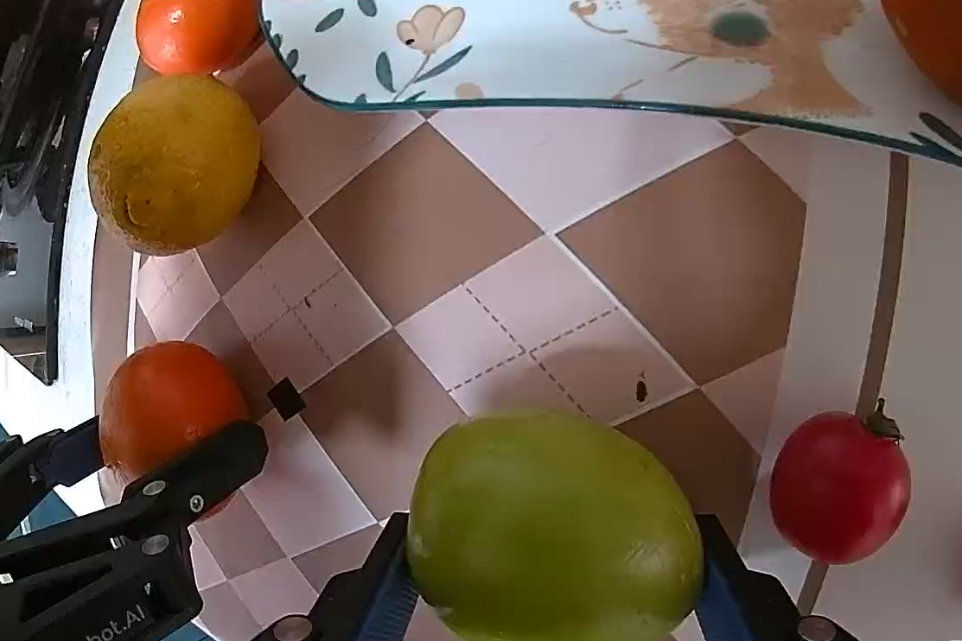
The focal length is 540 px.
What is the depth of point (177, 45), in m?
0.124
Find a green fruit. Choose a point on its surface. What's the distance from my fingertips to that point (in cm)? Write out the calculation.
Where the fingertips would meet: pixel (557, 533), depth ≈ 12.9 cm
Green fruit: pixel (553, 542), depth ≈ 8.7 cm
Forward = object depth − fingertip depth = 8.7 − 12.9 = -4.2 cm
Right of the fingertips ≈ -0.1 cm
Down from the fingertips ≈ -1.0 cm
Total distance = √(forward² + right² + down²) = √((-4.2)² + (-0.1)² + (-1.0)²) = 4.3 cm
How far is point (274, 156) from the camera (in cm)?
15.2
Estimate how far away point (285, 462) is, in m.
0.164
